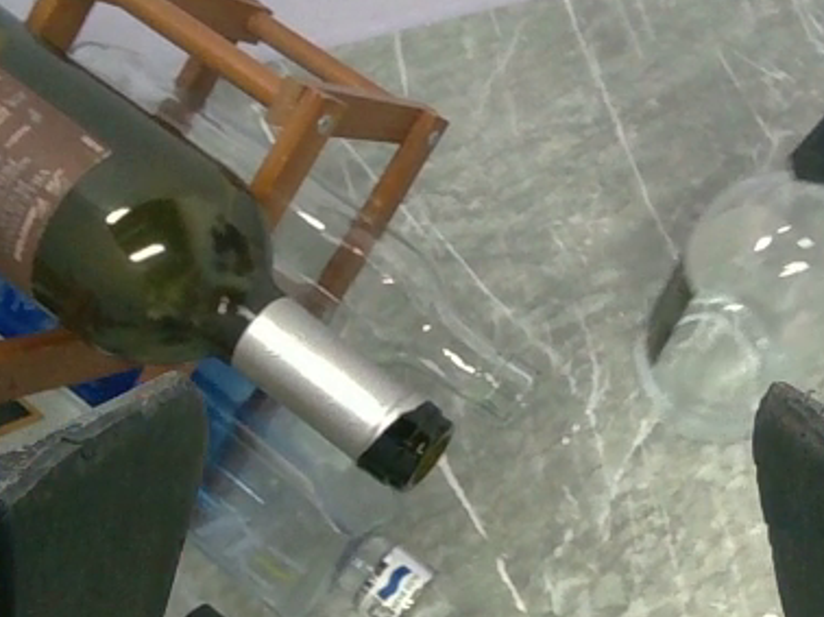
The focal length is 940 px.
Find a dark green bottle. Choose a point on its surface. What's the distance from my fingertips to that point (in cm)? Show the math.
Where the fingertips would meet: pixel (475, 393), depth ≈ 14.9 cm
Dark green bottle: pixel (114, 223), depth ≈ 28.2 cm
Ahead = object depth − fingertip depth = 28.2 − 14.9 = 13.3 cm
Right of the fingertips ≈ -11.4 cm
Down from the fingertips ≈ -3.5 cm
Straight-line distance = √(ahead² + right² + down²) = √(13.3² + (-11.4)² + (-3.5)²) = 17.9 cm
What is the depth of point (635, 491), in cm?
53.0
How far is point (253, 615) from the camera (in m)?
0.460
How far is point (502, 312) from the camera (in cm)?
58.3
